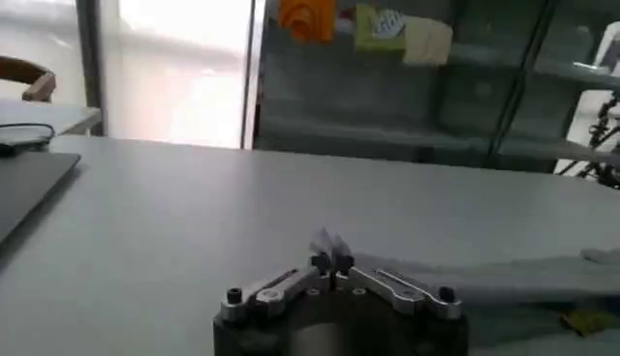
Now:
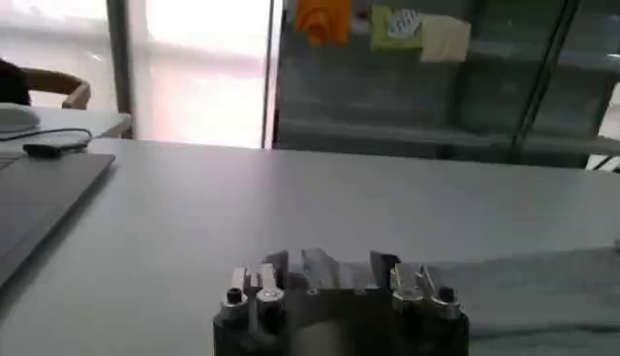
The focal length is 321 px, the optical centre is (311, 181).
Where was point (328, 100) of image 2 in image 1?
[310, 98]
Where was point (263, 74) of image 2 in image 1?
[243, 69]
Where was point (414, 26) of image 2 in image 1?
[397, 27]
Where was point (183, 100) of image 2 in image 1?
[158, 94]
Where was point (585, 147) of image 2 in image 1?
[555, 152]
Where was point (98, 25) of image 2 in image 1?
[68, 11]
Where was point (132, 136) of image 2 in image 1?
[101, 133]
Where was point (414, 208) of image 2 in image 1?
[402, 215]
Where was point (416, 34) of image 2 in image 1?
[399, 35]
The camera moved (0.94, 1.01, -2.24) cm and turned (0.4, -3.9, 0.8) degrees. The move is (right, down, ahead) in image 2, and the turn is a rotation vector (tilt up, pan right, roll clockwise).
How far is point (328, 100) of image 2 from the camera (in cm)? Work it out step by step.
Same point in image 1: (310, 98)
Lens distortion: small
Corrected for the turn = (310, 98) rotated by (-0.4, 3.9, -0.8) degrees = (331, 100)
Shift in x = 331 − 328 = 3 px, too small to triangulate
Estimated depth ≈ 151.9 cm
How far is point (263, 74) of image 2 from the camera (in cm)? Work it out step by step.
Same point in image 1: (243, 69)
Lens distortion: small
Corrected for the turn = (243, 69) rotated by (-0.4, 3.9, -0.8) degrees = (264, 74)
Shift in x = 264 − 263 = 1 px, too small to triangulate
Estimated depth ≈ 160.8 cm
